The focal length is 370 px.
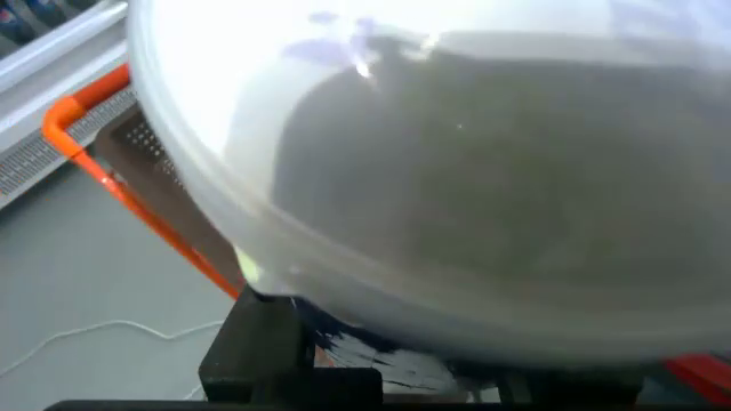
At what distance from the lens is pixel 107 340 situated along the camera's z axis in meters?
1.14

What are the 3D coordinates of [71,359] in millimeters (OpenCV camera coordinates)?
(-889, 445, 1129)

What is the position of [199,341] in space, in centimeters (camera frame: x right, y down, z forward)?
(-49.1, 38.5, 110.7)

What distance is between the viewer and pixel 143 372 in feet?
3.58

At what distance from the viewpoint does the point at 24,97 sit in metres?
1.06

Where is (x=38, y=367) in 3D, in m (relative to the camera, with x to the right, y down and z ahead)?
(-0.985, 0.467, 1.126)

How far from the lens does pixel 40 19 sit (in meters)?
1.08

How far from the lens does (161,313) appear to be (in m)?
1.16

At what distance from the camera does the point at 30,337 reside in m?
1.19

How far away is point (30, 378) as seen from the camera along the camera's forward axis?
111.4 centimetres

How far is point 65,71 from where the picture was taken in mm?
1092

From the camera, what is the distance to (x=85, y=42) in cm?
111.1
